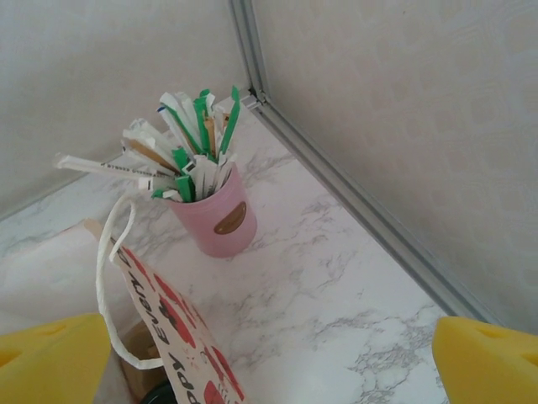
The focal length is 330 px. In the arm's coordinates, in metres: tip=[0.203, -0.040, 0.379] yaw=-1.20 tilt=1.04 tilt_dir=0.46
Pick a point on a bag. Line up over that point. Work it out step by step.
Bag: at (198, 370)
Spot straight below the gripper: below the image
Gap right in the image: about -0.083 m
Gap up in the image: about 0.015 m
Image right, in the arm's axes = (cos(yaw), sin(yaw)) = (cos(-1.20), sin(-1.20)) = (0.362, -0.932)
Image up, in the arm's axes = (-sin(yaw), cos(yaw)) = (0.932, 0.362)
Move = gap right * image right + gap up * image up = -0.083 * (0.362, -0.932) + 0.015 * (0.932, 0.362) = (-0.016, 0.083) m
Goal = tip + move = (0.203, -0.040) + (-0.016, 0.083) = (0.187, 0.043) m
Distance to move = sqrt((-0.016)^2 + 0.083^2) = 0.085 m
Already lined up (within 0.02 m)? 0.085 >= 0.02, so no
